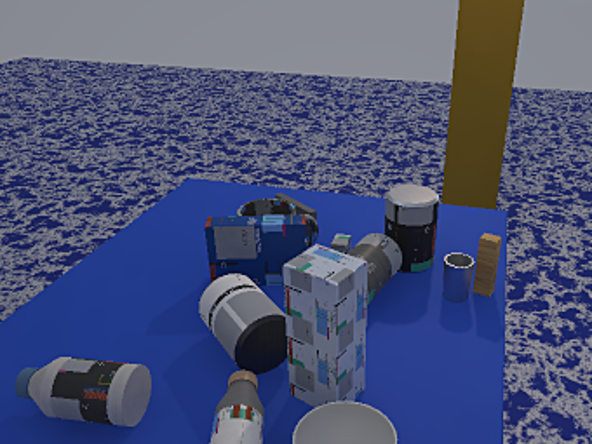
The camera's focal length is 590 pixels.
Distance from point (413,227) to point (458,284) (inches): 4.0
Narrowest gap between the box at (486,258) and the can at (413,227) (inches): 2.9
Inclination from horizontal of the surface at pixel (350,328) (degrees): 90
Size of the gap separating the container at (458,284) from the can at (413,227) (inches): 2.0
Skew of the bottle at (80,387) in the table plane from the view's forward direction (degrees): 76
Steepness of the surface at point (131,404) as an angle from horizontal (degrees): 90
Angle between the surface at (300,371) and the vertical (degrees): 0
